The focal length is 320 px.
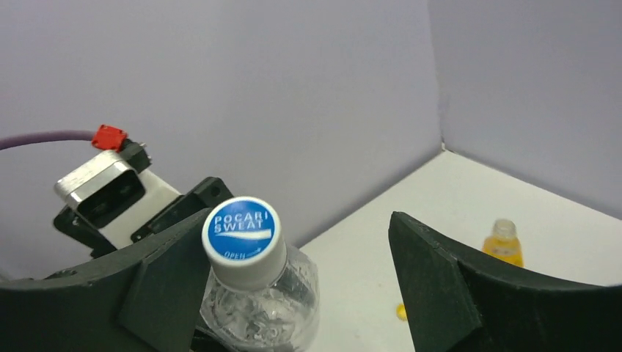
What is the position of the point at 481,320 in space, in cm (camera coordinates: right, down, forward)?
(3.9, 3.3, 7.1)

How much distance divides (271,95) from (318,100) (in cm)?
11.4

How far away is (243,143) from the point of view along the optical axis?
0.67 metres

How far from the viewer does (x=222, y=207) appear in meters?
0.12

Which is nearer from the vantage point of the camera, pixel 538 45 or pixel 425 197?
pixel 538 45

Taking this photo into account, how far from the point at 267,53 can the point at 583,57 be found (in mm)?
569

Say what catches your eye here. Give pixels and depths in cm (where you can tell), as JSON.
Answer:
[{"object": "small yellow cap", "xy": [400, 312]}, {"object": "yellow-orange bottle", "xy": [503, 240], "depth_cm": 46.3}]

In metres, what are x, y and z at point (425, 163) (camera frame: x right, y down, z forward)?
(0.354, -0.036, 0.966)

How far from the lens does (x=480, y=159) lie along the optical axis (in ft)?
2.92

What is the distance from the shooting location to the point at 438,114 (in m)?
0.92

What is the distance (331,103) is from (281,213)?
0.29 m

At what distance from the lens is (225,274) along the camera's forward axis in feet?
0.39

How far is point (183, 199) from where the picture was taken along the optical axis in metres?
0.24

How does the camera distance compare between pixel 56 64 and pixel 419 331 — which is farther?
pixel 56 64

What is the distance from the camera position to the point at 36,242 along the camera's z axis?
553 millimetres

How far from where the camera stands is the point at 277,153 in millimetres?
715

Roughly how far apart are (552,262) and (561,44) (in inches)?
16.12
